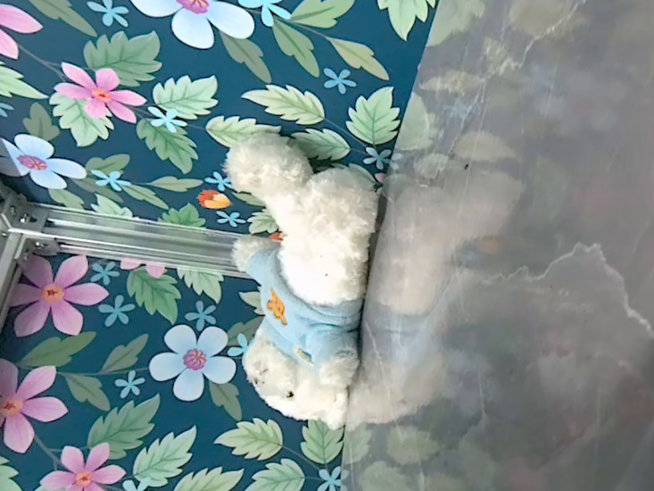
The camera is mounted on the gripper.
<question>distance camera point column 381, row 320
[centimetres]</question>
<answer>It's about 44.6 cm away.</answer>
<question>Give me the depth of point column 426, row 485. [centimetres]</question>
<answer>That's 25.3 cm.</answer>
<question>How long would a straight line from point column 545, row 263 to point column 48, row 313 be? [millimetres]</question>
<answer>Roughly 715 mm.</answer>
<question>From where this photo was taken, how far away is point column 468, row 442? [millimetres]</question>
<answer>213 mm.</answer>
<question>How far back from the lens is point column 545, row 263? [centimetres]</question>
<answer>Around 17.0 cm.</answer>
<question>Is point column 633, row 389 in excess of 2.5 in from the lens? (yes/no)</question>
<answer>yes</answer>
